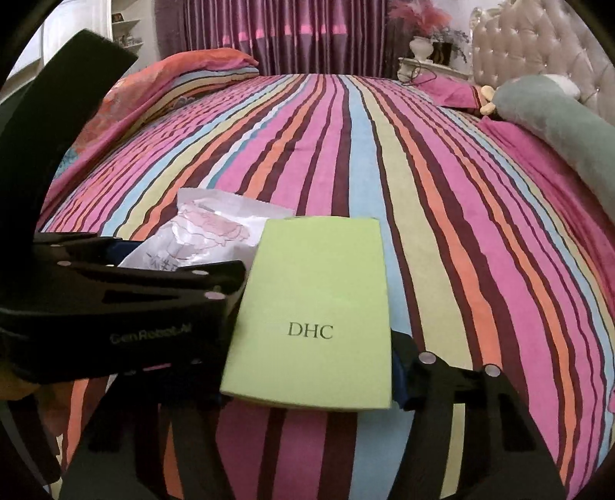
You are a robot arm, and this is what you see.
- the spot at pixel x=171, y=138 distance from lens: 34.8 cm.
- distance camera to the spot at pixel x=455, y=188: 22.0 cm.
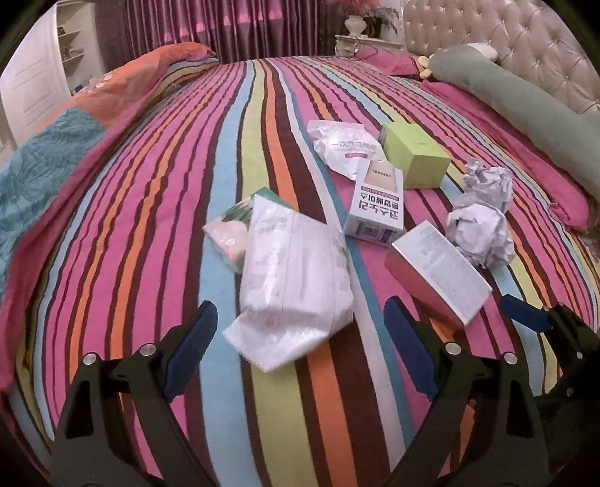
- the spot at pixel x=136, y=155 distance from lens: 32.2 cm.
- distance camera to the spot at pixel x=159, y=350: 6.6 cm.
